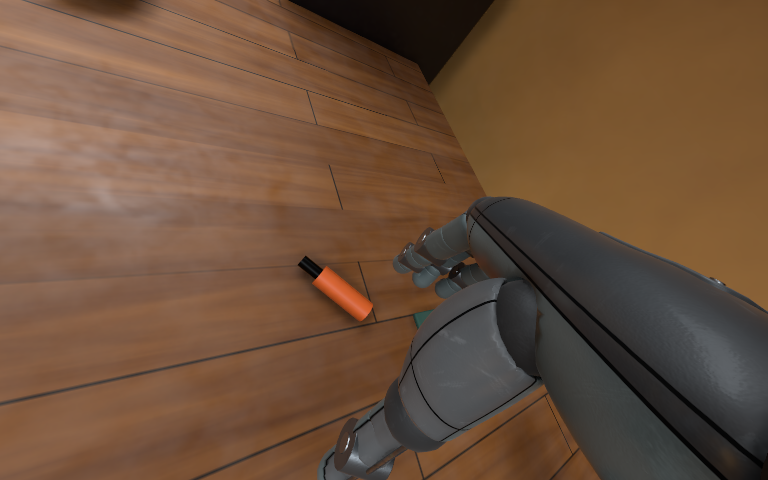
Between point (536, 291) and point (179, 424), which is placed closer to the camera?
point (536, 291)

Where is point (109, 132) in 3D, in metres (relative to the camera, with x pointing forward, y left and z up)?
(0.339, 0.305, 0.119)

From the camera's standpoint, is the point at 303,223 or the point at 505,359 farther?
the point at 303,223

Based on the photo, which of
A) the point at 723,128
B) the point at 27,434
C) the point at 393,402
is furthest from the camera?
the point at 723,128

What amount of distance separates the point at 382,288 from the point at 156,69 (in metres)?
0.43

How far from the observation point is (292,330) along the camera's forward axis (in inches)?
13.47

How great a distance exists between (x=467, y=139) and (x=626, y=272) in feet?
3.60

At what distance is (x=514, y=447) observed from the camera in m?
0.43

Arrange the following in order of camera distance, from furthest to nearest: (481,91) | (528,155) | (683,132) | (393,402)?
(481,91)
(528,155)
(683,132)
(393,402)

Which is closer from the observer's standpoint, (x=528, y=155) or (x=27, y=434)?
(x=27, y=434)

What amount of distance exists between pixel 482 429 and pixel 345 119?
0.57m

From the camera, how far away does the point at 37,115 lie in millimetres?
308

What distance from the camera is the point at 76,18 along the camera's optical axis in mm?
386

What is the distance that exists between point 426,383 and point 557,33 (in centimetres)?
107.3

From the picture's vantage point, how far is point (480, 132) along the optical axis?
103.4 cm

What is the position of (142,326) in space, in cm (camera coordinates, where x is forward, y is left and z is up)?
(27.1, 21.5, -7.7)

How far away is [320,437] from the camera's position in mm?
305

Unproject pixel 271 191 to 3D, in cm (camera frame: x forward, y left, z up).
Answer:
(42.0, 15.5, 6.7)

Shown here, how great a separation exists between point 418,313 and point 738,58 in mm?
790

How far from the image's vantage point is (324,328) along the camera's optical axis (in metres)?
0.36

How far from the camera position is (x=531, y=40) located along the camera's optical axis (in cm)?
89.7

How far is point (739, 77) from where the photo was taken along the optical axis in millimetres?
585

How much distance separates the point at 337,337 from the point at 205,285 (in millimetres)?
156
